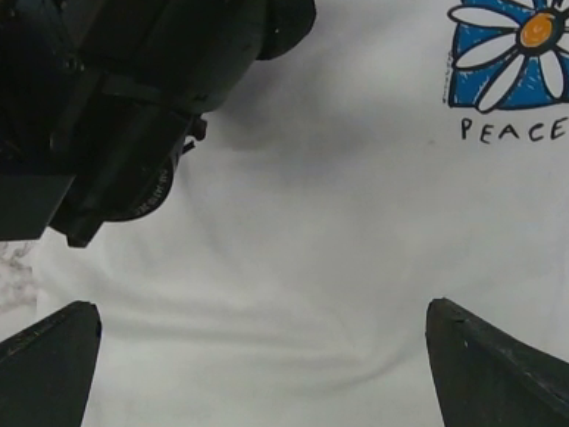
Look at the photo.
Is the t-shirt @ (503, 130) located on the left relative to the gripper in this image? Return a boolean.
False
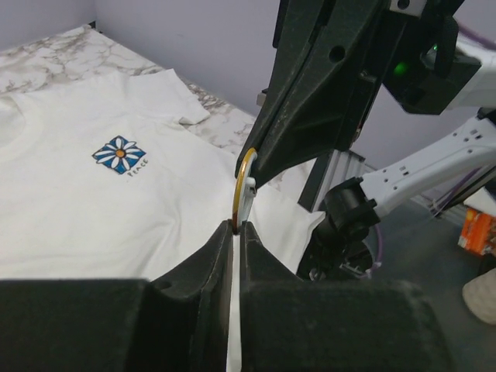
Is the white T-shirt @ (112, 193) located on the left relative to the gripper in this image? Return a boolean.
True
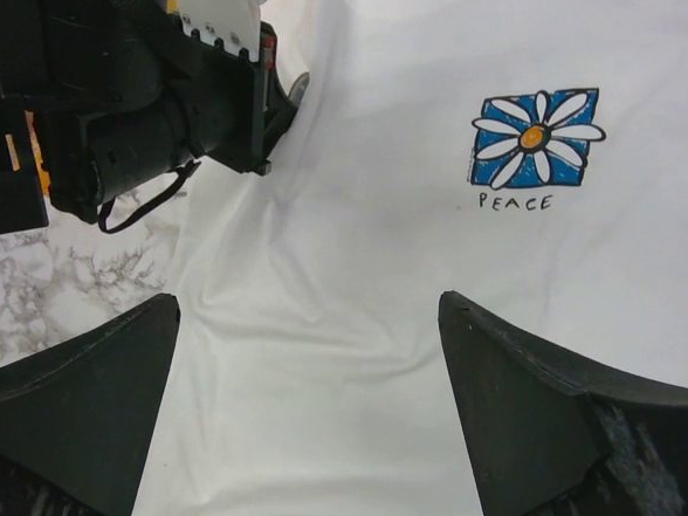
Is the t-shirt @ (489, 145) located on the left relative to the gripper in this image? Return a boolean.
False
